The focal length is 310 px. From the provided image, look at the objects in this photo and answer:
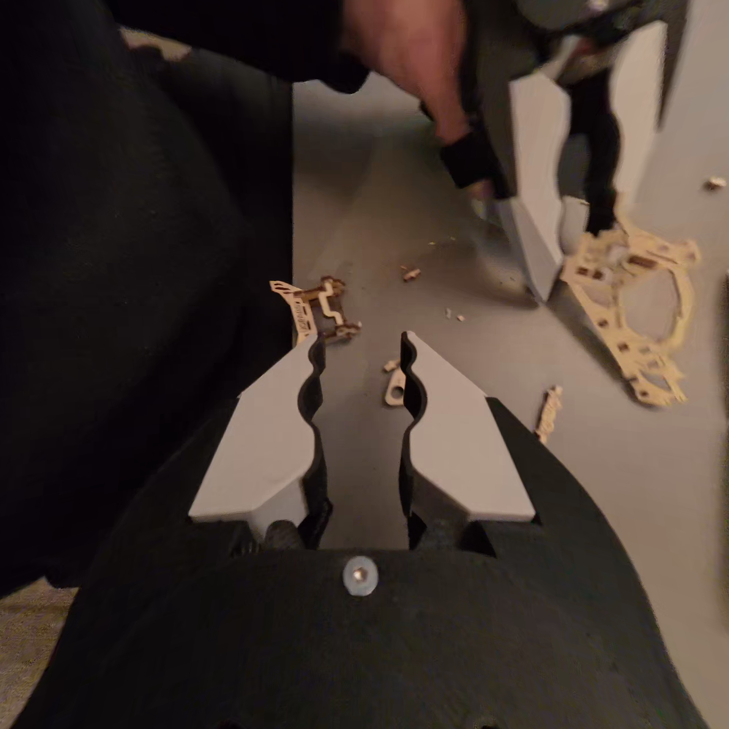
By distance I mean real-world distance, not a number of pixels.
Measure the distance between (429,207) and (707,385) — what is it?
0.610 feet

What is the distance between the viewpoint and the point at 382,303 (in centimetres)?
19.8

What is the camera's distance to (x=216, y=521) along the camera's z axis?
61 millimetres

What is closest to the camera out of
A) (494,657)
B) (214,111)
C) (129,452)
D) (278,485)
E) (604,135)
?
(494,657)

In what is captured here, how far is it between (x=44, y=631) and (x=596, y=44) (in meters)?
1.460

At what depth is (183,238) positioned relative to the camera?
160 millimetres

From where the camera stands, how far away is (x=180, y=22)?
165 mm

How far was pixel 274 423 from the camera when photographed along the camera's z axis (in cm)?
8.3

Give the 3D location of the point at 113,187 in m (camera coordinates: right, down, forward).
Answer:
(-0.107, -0.075, 0.130)

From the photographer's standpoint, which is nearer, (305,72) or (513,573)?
(513,573)

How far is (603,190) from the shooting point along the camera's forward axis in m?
0.150

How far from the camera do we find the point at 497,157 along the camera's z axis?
0.129 metres

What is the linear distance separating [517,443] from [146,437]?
19.1cm

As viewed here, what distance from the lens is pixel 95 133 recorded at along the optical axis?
0.416 ft

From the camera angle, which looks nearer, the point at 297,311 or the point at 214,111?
the point at 297,311

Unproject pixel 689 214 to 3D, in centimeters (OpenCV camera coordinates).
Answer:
(19.5, -9.0, 18.4)

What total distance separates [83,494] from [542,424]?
0.247 m

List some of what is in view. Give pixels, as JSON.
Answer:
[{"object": "small winged sub-assembly", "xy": [315, 311]}]
